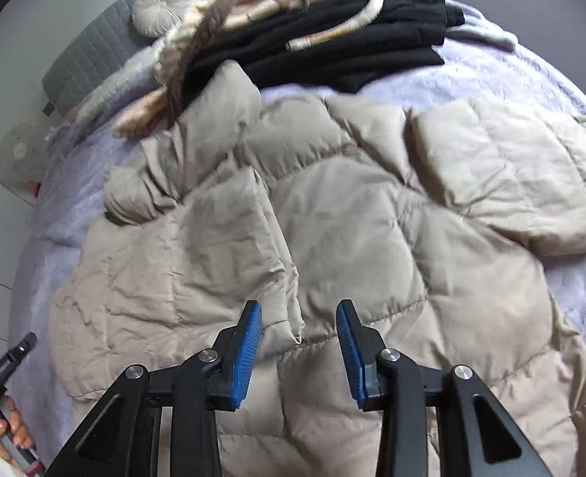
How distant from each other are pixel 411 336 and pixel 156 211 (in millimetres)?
255

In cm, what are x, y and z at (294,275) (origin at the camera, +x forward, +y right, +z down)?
(15.4, 0.1, 2.2)

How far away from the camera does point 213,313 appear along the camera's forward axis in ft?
0.504

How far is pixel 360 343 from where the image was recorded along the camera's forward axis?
8.3 centimetres

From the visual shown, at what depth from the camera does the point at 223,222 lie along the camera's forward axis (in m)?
0.182

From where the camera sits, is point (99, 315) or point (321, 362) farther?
point (99, 315)

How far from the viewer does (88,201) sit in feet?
1.406

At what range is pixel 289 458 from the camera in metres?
0.113

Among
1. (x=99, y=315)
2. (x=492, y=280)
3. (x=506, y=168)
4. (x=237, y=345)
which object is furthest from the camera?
(x=99, y=315)

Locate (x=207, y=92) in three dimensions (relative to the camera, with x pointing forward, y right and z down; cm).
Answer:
(22.5, -8.9, -15.3)

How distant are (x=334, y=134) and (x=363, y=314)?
0.142m

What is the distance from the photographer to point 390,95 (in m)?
0.256

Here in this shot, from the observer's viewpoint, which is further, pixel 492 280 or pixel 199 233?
pixel 199 233

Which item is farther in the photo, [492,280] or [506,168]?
[506,168]

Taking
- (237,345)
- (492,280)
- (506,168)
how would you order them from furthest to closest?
(506,168), (492,280), (237,345)

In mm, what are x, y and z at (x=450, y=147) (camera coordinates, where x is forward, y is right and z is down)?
(163, 122, -72)

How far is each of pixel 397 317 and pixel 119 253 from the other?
0.856 ft

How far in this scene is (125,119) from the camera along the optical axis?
400 mm

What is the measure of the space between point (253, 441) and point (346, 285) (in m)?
0.122

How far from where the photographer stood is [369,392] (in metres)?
0.063

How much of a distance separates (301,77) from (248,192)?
20.7 cm

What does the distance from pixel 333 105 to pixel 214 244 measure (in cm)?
16.8

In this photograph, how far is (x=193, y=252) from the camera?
0.588 feet
